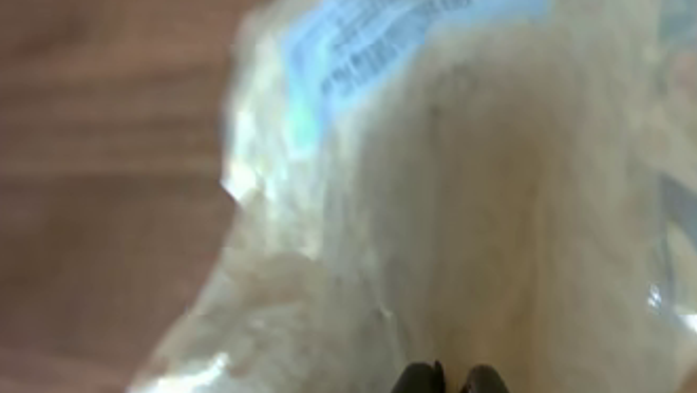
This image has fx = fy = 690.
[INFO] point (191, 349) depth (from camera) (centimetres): 24.8
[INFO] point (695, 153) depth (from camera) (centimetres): 19.7
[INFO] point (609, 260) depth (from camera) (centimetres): 20.6
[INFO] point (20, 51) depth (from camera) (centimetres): 26.1
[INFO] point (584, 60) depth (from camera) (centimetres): 20.3
